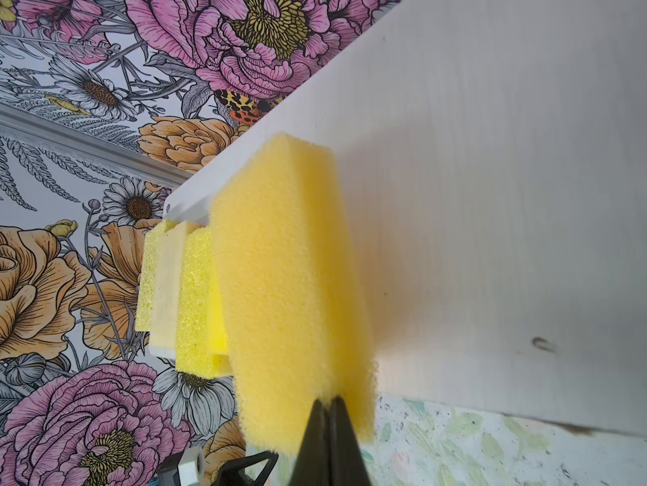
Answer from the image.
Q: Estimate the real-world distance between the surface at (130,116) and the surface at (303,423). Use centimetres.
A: 64.7
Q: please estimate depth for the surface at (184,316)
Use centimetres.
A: 24.2
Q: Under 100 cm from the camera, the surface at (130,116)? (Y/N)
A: Y.
